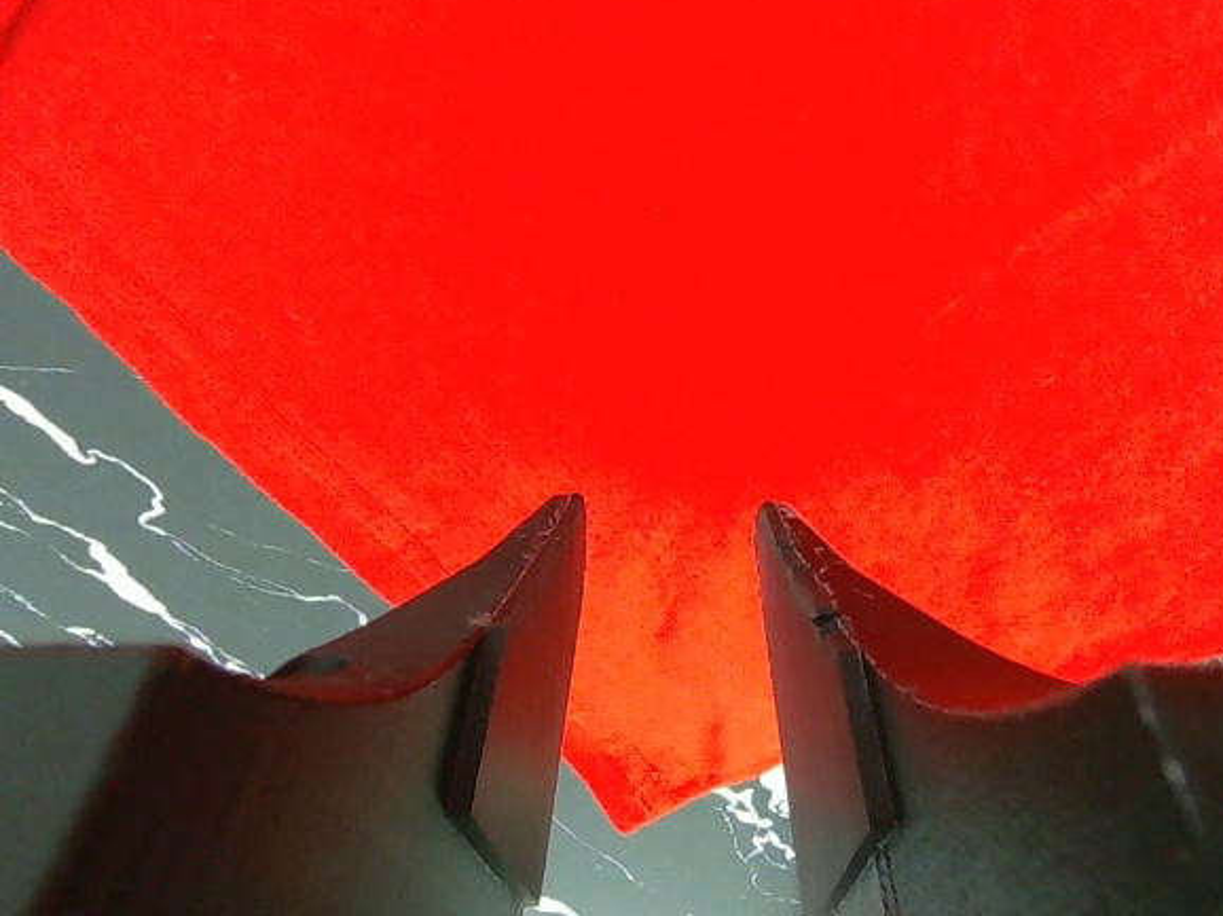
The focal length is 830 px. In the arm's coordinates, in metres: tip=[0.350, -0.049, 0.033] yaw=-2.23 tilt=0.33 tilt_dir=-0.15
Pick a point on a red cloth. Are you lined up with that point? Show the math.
Red cloth: pixel (919, 223)
Spot straight below the gripper: (689, 450)
Offset right in the image ~ 0.036 m
Offset up in the image ~ 0.051 m
Image right, in the arm's axes = (cos(yaw), sin(yaw)) = (cos(-2.23), sin(-2.23)) = (-0.612, -0.790)
Image up, in the arm's axes = (-sin(yaw), cos(yaw)) = (0.790, -0.612)
Move = offset right * image right + offset up * image up = 0.036 * (-0.612, -0.790) + 0.051 * (0.790, -0.612) = (0.018, -0.060) m
New position = tip + move = (0.350, -0.049) + (0.018, -0.060) = (0.368, -0.109) m
Distance to move = sqrt(0.018**2 + (-0.060)**2) = 0.063 m
Lined up (within 0.02 m)? 0.063 >= 0.02, so no
